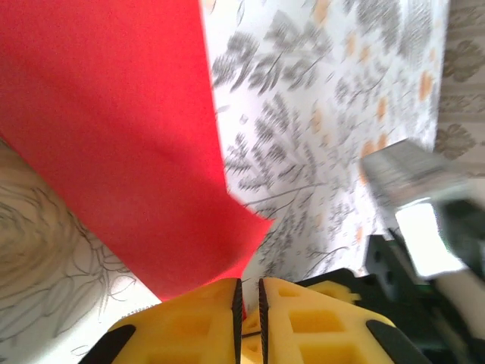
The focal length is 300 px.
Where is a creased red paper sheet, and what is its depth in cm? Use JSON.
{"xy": [107, 110], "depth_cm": 8.4}
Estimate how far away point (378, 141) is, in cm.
28.1
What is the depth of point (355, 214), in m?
0.258
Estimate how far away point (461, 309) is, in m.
0.120
